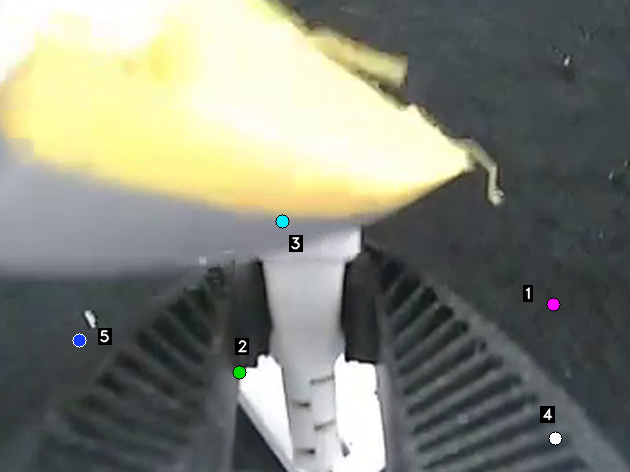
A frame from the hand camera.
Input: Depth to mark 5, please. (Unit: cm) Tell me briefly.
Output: Mark 5 sits about 18.0 cm away.
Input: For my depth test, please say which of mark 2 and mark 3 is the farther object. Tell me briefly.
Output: Mark 2, by depth.
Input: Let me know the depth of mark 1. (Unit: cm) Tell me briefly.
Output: Looks like 19.3 cm.
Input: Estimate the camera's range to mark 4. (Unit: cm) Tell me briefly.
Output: It's about 8.9 cm away.
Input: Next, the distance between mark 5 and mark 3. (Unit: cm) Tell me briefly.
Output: Estimated: 11.3 cm.
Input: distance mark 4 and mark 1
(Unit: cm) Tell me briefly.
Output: It comes to 10.9 cm.
